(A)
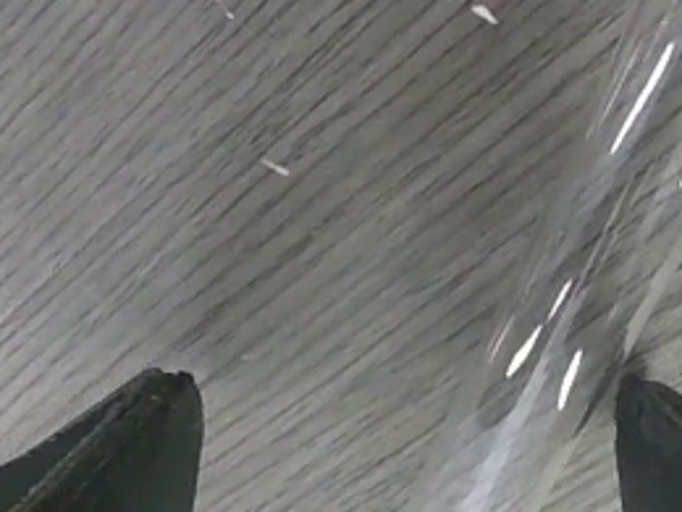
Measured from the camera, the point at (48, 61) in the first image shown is 136 mm away.
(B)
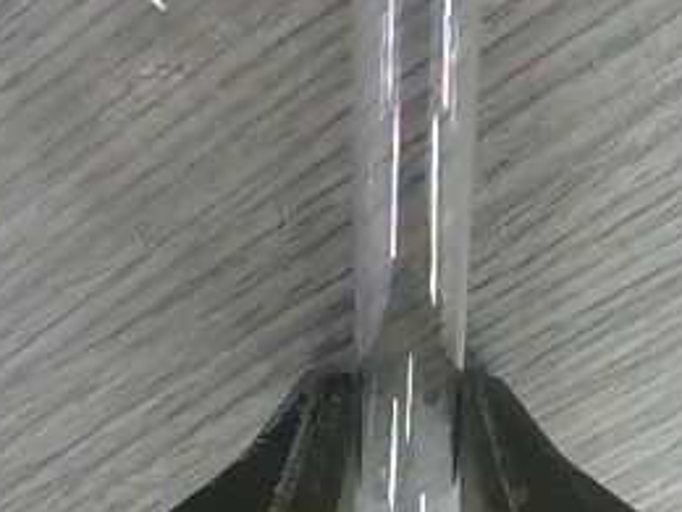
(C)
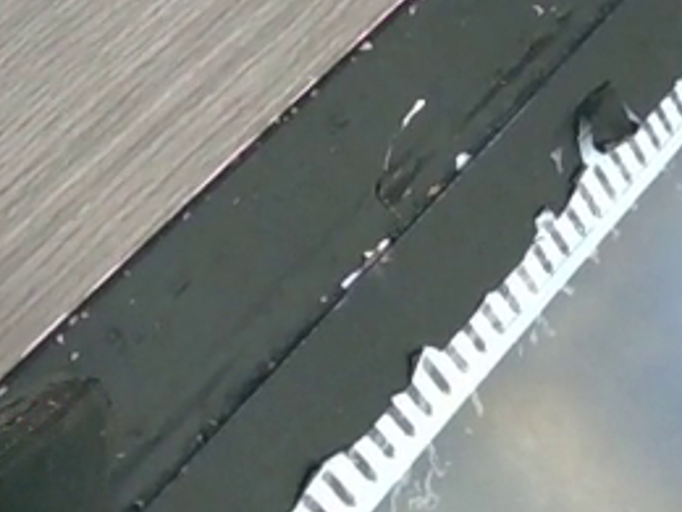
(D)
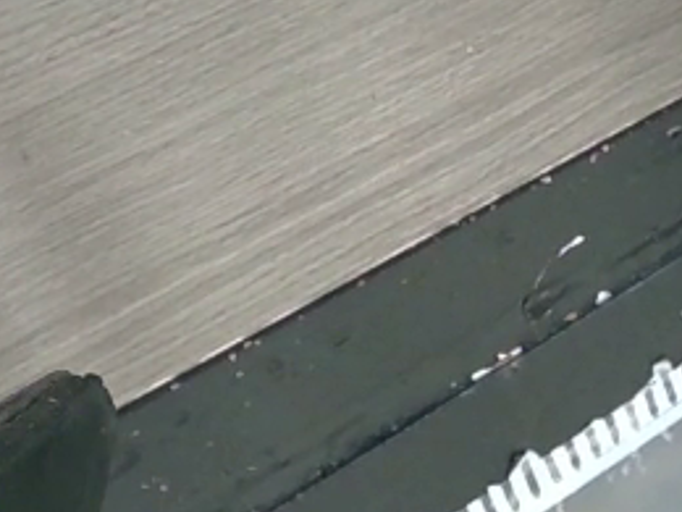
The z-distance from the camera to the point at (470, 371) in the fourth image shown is 407 mm.
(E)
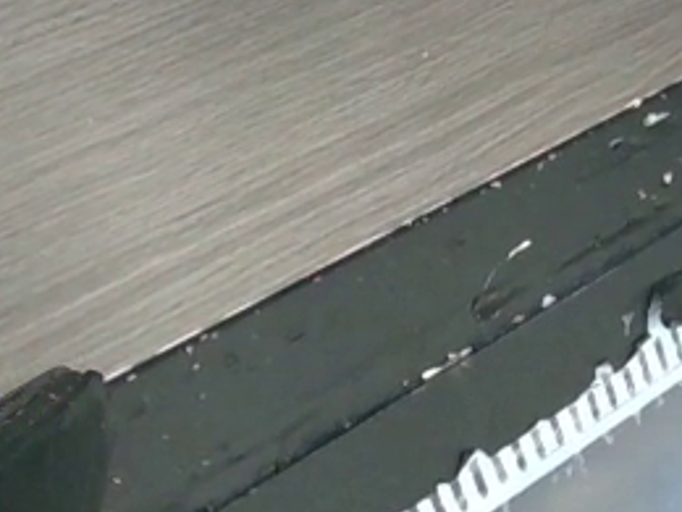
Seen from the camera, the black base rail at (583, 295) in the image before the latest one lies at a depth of 422 mm.
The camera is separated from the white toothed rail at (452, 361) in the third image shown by 389 mm.
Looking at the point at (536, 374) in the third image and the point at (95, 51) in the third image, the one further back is the point at (536, 374) in the third image.
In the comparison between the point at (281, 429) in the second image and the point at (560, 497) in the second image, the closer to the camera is the point at (560, 497) in the second image.
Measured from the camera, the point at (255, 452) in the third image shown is 353 mm away.
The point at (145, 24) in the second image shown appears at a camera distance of 130 mm.
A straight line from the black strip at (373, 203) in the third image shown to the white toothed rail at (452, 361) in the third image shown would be 69 mm long.
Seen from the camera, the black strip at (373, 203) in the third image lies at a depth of 370 mm.
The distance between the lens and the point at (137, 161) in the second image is 138 mm.
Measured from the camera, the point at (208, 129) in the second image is 135 mm away.
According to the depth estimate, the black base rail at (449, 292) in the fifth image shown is 419 mm from the camera.
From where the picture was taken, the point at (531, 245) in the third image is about 403 mm away.
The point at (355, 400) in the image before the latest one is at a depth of 391 mm.
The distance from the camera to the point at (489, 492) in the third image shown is 400 mm.
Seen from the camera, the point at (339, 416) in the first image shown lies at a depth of 159 mm.
